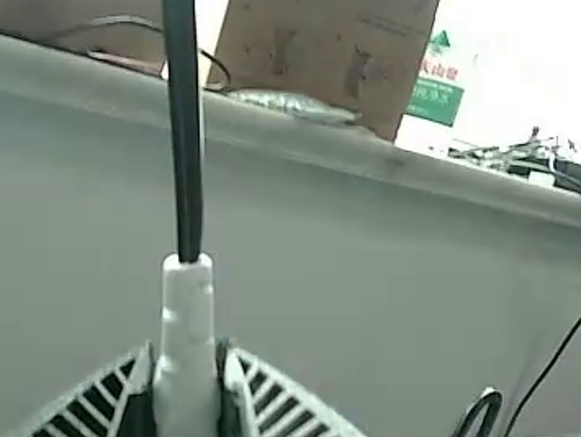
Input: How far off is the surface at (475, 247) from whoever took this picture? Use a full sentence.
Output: The distance from the camera to the surface at (475, 247) is 64.1 cm.
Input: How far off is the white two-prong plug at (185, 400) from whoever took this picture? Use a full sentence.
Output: The distance from the camera to the white two-prong plug at (185, 400) is 11.9 cm.
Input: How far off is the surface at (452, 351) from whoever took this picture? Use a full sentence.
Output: The distance from the camera to the surface at (452, 351) is 66.0 cm.
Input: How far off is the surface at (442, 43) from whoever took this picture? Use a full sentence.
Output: The distance from the camera to the surface at (442, 43) is 64.4 cm.
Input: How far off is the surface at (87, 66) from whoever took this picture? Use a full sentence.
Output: The distance from the camera to the surface at (87, 66) is 42.1 cm.
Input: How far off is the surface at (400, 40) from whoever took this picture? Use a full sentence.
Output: The distance from the camera to the surface at (400, 40) is 58.9 cm.
